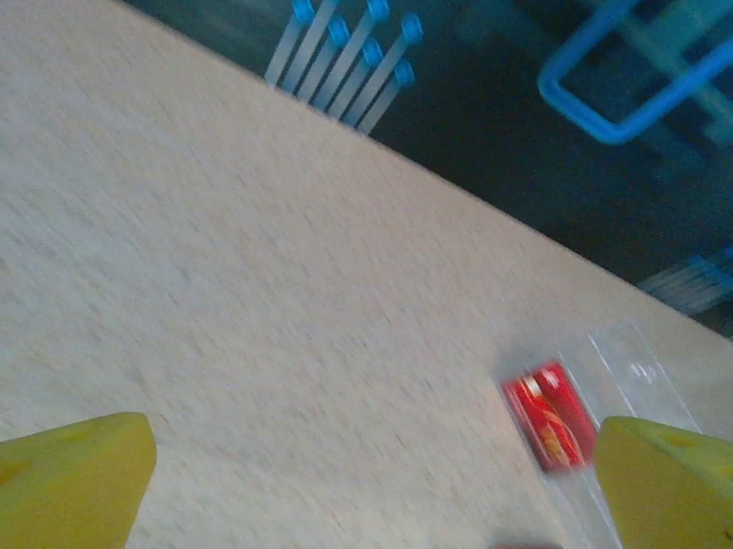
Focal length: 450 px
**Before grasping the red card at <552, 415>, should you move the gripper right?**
Yep

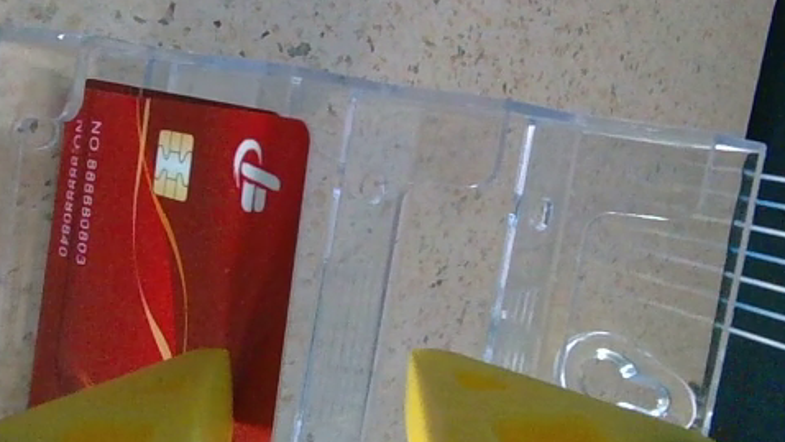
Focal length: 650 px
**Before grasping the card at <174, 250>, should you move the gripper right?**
Nope

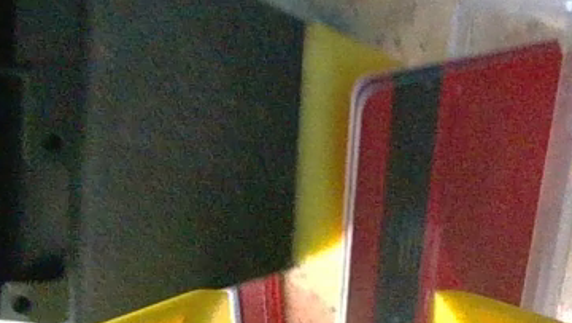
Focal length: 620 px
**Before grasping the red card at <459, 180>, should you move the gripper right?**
Yep

